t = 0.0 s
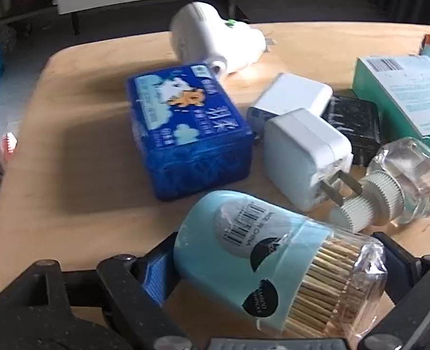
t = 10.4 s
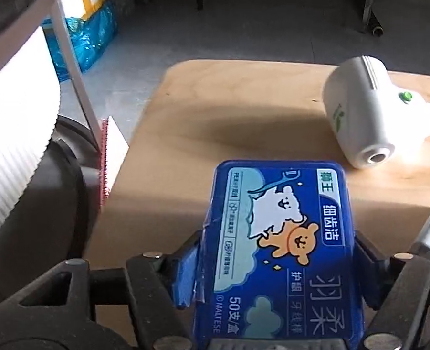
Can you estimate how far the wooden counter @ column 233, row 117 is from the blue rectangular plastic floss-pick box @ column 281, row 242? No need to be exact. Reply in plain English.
Measured point to point, the blue rectangular plastic floss-pick box @ column 281, row 242 and the wooden counter @ column 233, row 117 are 14 cm apart.

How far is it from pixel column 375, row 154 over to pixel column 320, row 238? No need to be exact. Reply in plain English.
The distance separating pixel column 375, row 154 and pixel column 320, row 238 is roughly 9 cm.

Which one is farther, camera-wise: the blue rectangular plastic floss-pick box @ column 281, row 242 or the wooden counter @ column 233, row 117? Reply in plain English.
When the blue rectangular plastic floss-pick box @ column 281, row 242 and the wooden counter @ column 233, row 117 are compared by camera distance, the farther is the wooden counter.

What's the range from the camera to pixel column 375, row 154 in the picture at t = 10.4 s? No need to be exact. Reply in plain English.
Measured from the camera, pixel column 375, row 154 in the picture at t = 10.4 s is 19 cm away.

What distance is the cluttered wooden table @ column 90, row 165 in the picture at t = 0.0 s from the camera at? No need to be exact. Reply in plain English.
Relative to the camera, the cluttered wooden table @ column 90, row 165 in the picture at t = 0.0 s sits at a depth of 22 cm.

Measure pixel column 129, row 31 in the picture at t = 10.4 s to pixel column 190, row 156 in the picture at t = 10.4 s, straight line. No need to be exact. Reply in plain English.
As the crow flies, pixel column 129, row 31 in the picture at t = 10.4 s to pixel column 190, row 156 in the picture at t = 10.4 s is 103 cm.

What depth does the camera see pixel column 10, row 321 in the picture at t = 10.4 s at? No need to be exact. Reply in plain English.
Pixel column 10, row 321 in the picture at t = 10.4 s has a depth from the camera of 7 cm.

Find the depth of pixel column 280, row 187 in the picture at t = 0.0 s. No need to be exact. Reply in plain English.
The camera is separated from pixel column 280, row 187 in the picture at t = 0.0 s by 19 cm.

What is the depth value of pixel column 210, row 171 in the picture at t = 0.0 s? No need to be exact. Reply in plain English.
Pixel column 210, row 171 in the picture at t = 0.0 s has a depth from the camera of 19 cm.

